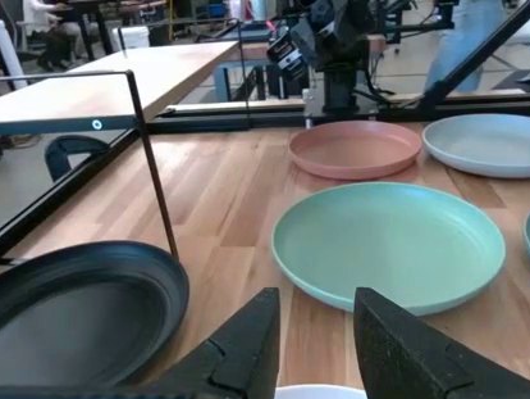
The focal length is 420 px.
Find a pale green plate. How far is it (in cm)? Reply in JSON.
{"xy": [393, 237], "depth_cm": 41.4}
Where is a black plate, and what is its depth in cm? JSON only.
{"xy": [67, 325], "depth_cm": 33.8}
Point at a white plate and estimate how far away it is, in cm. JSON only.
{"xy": [490, 145], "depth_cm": 58.7}
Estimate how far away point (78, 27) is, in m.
4.339
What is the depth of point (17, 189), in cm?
282.4
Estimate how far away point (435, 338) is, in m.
0.076
